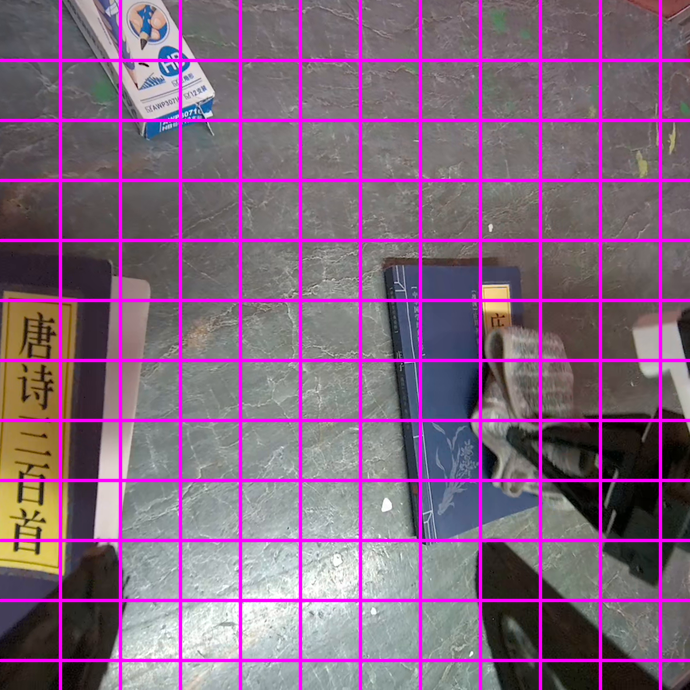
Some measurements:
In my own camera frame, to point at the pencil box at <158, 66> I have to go up.
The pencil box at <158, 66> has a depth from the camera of 23 centimetres.
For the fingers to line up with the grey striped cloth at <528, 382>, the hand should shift 17 centimetres right.
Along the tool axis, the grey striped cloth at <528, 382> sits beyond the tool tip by 18 centimetres.
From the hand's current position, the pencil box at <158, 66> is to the left.
